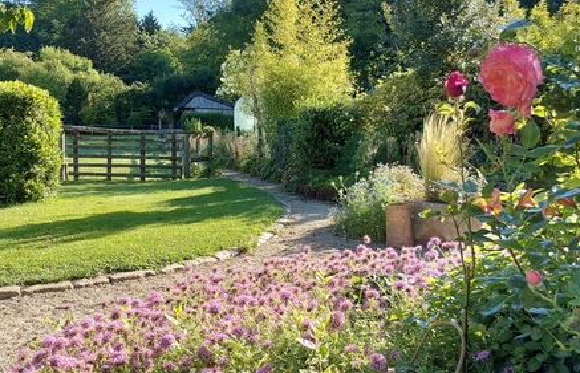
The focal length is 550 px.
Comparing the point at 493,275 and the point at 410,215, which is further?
the point at 410,215

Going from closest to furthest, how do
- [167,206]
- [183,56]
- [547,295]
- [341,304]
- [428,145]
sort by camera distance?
[547,295] < [341,304] < [428,145] < [167,206] < [183,56]

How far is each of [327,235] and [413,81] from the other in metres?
4.61

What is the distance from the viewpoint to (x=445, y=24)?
9890 mm

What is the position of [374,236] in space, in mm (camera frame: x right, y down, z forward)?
(927, 553, 6071)

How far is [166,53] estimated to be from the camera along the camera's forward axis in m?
42.2

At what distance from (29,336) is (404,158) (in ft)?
22.3

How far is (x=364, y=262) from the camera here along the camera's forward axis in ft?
9.22

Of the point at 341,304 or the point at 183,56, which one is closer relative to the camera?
the point at 341,304

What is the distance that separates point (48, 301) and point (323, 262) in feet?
7.27

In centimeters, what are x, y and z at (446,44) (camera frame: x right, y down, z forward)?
(272, -247, 971)

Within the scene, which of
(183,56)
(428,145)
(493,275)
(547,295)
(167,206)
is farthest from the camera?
(183,56)

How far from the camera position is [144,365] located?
2.02m

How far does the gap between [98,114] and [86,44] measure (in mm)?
14357

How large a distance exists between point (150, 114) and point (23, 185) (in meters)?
25.0

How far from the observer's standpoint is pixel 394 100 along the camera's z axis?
394 inches

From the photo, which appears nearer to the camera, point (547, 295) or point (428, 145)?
point (547, 295)

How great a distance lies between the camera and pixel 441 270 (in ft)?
8.17

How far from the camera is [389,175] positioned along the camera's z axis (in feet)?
22.9

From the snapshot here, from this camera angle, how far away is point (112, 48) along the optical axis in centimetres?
4348

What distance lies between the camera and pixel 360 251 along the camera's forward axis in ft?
9.53

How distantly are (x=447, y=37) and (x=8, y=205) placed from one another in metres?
7.89

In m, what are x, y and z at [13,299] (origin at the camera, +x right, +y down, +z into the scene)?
(-2.13, 0.87, 4.15)
